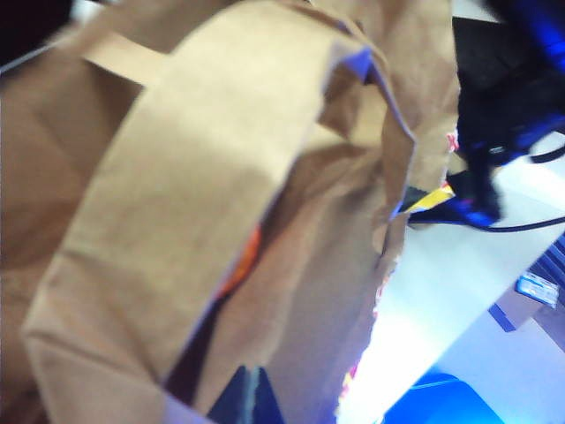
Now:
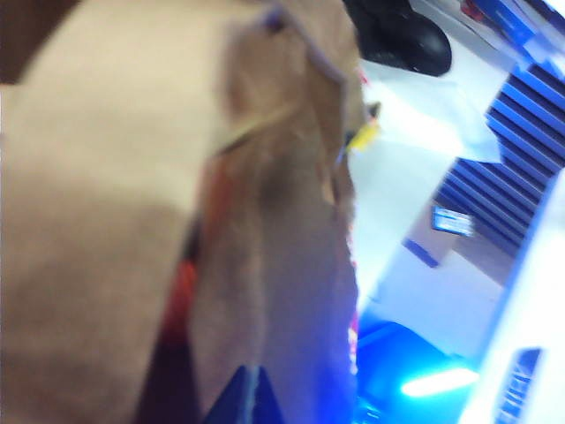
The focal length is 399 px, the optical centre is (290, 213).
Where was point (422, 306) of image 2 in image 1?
[489, 369]
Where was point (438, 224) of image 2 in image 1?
[522, 288]
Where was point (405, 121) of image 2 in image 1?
[528, 172]
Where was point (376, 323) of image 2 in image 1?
[438, 375]
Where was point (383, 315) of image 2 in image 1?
[448, 370]
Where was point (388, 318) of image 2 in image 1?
[452, 373]
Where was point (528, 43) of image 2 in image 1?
out of view
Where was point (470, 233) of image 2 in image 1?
[554, 304]
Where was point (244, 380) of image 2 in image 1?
on the gripper
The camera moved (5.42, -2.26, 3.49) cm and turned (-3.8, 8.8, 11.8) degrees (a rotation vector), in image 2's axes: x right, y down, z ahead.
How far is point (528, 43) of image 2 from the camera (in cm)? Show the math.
In image 1: out of view, so can't triangulate
Depth: about 54.3 cm
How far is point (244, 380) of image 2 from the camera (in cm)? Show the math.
In image 1: it moves with the camera, so can't triangulate
Depth: about 8.7 cm
